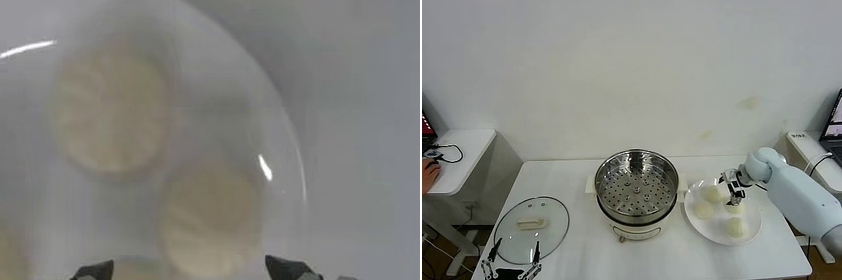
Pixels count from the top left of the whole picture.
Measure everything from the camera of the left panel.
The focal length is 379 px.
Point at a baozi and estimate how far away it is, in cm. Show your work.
Pixel: (209, 219)
Endpoints: (210, 163), (210, 277)
Size in pixels = 277 - 163 = 114 px
True size ≈ 8.6 cm
Distance = focal length * true size / size in pixels = 379 * 8.6 / 114 = 28.6 cm
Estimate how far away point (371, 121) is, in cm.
33.0
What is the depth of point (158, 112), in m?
0.265
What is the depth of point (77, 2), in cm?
23.6
